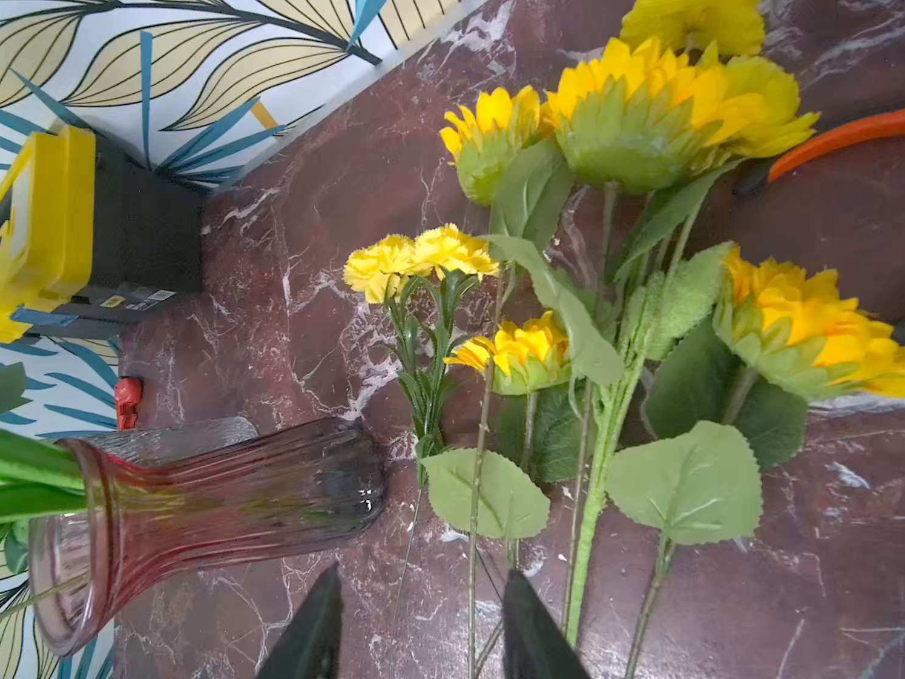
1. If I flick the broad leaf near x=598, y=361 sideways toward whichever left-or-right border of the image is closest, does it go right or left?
right
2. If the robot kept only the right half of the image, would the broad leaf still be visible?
yes
